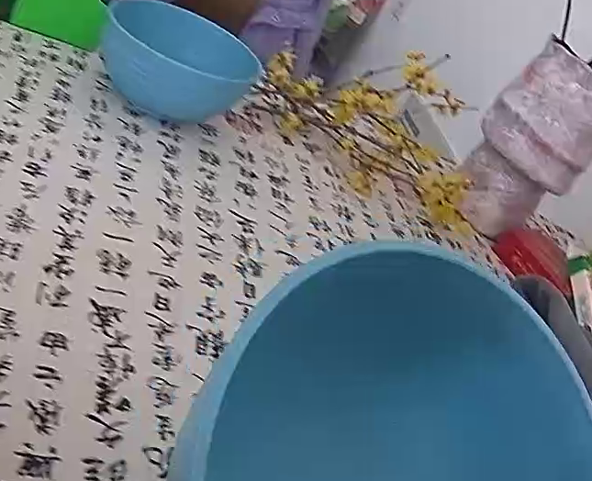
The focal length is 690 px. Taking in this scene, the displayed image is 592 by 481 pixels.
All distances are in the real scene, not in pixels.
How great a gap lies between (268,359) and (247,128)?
51.9cm

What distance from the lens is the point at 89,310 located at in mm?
385

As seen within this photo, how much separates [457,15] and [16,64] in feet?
4.90

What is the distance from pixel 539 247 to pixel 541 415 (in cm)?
62.9

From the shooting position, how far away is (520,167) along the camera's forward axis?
0.76 m

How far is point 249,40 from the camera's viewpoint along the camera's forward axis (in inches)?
50.52

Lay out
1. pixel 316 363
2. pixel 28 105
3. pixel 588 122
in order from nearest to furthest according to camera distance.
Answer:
pixel 316 363 → pixel 28 105 → pixel 588 122

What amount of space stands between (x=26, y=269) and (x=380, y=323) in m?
0.26

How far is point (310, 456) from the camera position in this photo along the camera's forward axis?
196 millimetres

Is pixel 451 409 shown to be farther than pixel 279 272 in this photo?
No

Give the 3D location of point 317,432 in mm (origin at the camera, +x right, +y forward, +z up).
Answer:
(7, 198, -56)

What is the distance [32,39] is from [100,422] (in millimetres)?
426

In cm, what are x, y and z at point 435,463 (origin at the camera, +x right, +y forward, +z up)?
(4.6, 20.9, -7.0)

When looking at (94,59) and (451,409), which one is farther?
(94,59)

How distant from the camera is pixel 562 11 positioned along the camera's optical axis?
1401mm

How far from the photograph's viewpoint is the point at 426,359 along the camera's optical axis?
8.15 inches

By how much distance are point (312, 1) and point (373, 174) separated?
24.86 inches

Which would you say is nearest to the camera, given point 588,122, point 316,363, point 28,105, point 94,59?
point 316,363

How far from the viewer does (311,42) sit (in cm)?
137.0

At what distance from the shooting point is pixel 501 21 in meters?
1.61

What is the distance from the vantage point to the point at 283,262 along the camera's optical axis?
0.53 metres

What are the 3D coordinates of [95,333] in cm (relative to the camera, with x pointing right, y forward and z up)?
(-11.3, 37.4, -5.2)
